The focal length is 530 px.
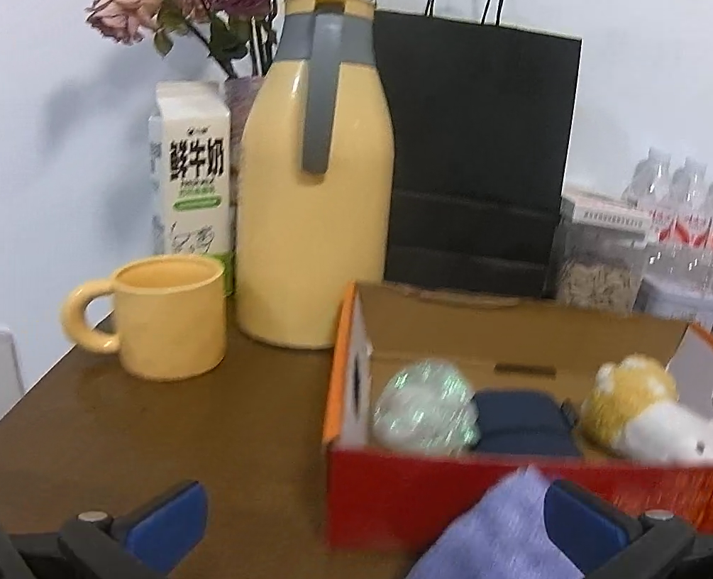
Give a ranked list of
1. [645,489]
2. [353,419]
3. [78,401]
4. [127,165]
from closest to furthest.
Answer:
[645,489], [353,419], [78,401], [127,165]

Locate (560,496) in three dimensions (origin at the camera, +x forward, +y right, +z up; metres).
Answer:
(0.118, 0.051, -0.051)

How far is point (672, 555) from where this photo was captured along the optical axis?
6.9cm

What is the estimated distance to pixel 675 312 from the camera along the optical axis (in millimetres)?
561

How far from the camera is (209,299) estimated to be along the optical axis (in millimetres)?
407

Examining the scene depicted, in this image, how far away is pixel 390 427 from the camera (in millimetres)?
308

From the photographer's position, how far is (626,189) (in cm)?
65.1

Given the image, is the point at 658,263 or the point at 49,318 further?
the point at 49,318

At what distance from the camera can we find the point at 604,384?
340 mm

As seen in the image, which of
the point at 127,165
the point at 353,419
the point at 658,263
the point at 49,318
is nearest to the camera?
the point at 353,419

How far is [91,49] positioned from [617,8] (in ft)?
2.348

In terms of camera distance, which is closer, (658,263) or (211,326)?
(211,326)

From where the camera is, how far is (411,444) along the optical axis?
0.994ft

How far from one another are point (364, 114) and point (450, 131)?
0.155 m

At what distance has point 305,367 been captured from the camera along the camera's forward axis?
0.439 metres

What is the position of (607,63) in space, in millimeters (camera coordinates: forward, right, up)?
(599, 324, 308)

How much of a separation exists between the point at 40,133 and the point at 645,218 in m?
0.818

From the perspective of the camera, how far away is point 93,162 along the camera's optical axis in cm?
68.8

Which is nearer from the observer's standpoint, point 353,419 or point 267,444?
point 353,419

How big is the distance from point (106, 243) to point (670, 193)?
2.629 feet

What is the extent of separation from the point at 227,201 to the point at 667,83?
23.28 inches

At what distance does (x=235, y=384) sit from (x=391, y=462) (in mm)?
211

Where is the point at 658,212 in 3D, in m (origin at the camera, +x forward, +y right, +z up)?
(0.607, 0.389, 0.111)
